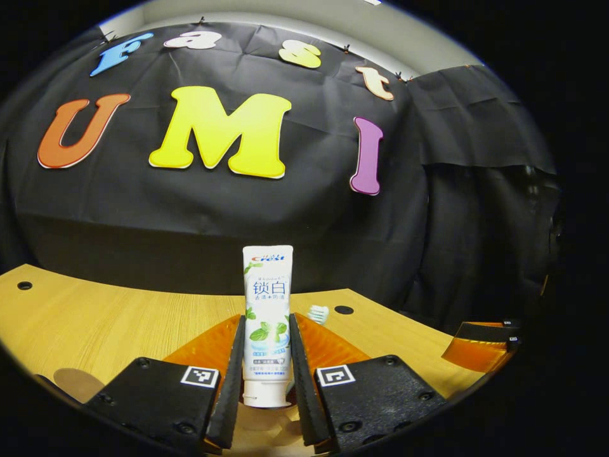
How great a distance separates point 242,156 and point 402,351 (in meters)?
0.605

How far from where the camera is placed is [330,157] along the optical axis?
562 mm

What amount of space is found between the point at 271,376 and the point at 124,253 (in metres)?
0.438

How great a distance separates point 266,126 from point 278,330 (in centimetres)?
52.9

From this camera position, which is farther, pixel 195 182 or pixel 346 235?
pixel 346 235

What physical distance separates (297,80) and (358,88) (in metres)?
0.275

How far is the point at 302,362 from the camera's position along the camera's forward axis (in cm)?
8.1

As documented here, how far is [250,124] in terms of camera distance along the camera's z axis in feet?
1.480

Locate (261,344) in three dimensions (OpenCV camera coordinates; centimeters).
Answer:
(-2.4, 8.3, 10.7)

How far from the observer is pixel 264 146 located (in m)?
0.474

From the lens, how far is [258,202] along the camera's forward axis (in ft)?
1.558

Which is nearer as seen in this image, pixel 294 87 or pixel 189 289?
pixel 189 289

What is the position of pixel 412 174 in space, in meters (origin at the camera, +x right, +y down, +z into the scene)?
(0.471, -0.260, 0.759)

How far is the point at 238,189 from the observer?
0.449m

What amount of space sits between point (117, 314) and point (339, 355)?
1.314ft

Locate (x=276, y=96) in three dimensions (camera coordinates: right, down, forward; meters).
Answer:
(-0.062, -0.444, 0.480)

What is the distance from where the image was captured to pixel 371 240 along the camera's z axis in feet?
2.152

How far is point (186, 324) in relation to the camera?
289 millimetres

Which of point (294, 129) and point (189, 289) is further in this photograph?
point (294, 129)

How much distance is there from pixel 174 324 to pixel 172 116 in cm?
53.6

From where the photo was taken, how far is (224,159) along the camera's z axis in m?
0.431
